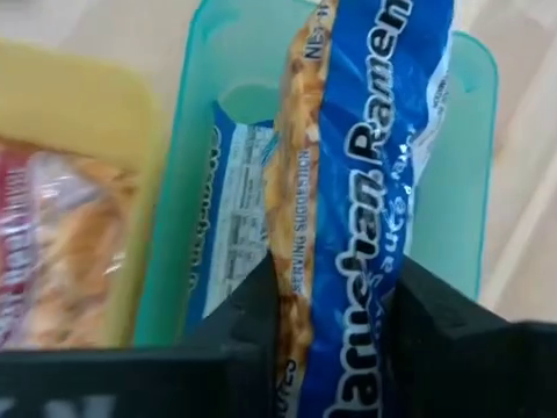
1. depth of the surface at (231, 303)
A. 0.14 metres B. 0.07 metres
B
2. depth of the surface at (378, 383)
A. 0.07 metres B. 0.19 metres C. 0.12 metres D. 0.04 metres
A
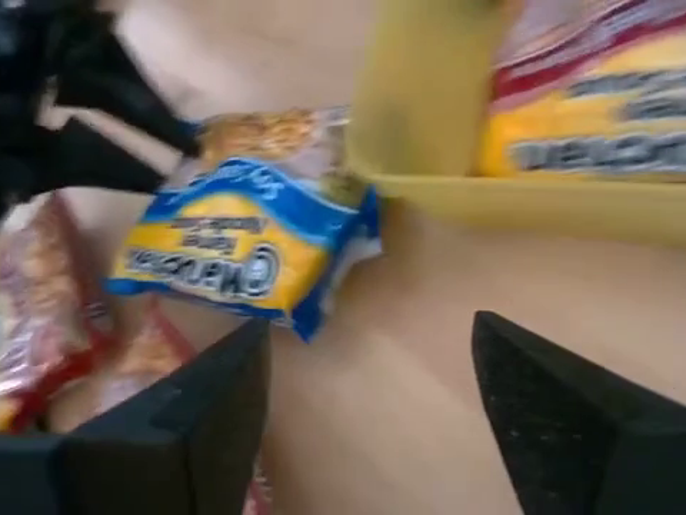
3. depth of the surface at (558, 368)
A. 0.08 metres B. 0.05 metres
A
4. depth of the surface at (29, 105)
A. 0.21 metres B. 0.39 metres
A
